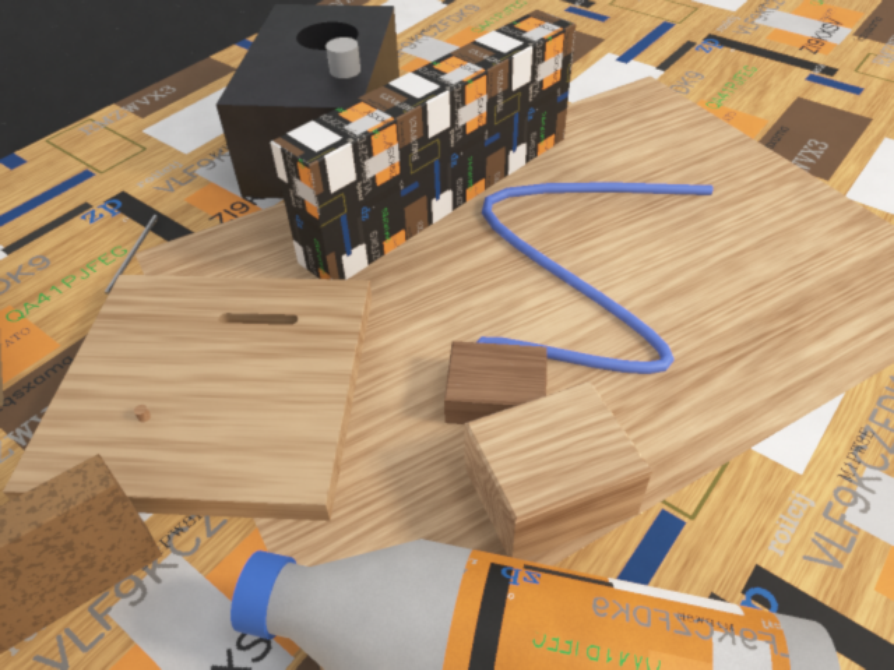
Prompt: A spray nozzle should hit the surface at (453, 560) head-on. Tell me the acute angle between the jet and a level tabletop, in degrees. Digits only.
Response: 57

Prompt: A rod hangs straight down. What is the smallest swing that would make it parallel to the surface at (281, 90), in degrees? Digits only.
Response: 90

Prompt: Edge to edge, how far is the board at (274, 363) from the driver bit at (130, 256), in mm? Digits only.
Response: 10

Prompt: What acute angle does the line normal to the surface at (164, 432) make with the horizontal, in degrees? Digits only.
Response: 90

